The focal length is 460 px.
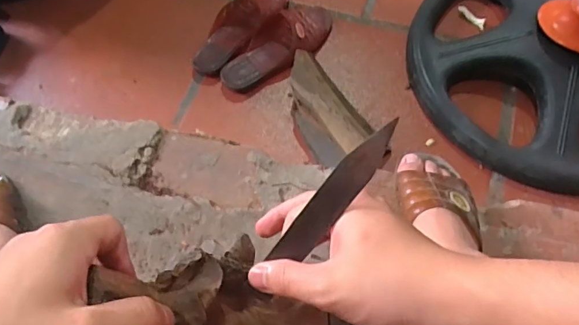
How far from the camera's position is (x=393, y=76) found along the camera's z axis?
0.772 m

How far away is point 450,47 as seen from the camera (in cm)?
73.3

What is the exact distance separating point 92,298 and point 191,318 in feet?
0.200

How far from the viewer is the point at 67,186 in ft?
2.029

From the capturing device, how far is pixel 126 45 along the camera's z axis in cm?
83.0

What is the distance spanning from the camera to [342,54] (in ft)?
2.624

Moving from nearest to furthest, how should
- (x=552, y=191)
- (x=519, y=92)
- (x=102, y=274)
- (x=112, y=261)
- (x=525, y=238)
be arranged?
(x=102, y=274) → (x=112, y=261) → (x=525, y=238) → (x=552, y=191) → (x=519, y=92)

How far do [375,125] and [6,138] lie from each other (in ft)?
1.808

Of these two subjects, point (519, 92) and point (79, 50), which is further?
point (79, 50)

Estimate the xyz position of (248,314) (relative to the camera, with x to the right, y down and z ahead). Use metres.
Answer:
(-0.028, 0.105, 0.314)

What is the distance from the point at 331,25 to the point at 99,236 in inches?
25.67

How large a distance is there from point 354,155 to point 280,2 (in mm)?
641

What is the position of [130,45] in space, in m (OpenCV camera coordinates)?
(-0.290, -0.213, 0.830)

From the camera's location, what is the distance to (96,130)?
0.656m

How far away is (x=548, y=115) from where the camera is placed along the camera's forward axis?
2.194 feet

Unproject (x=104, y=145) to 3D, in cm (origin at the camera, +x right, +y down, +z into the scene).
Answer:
(-26.0, -2.4, 64.0)

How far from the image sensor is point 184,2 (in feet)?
2.860

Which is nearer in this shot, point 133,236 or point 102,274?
point 102,274

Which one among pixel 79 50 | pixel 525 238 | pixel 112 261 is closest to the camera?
pixel 112 261

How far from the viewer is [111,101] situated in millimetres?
770

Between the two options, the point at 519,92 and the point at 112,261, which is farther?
the point at 519,92

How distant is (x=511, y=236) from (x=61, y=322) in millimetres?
528

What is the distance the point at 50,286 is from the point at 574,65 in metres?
0.719
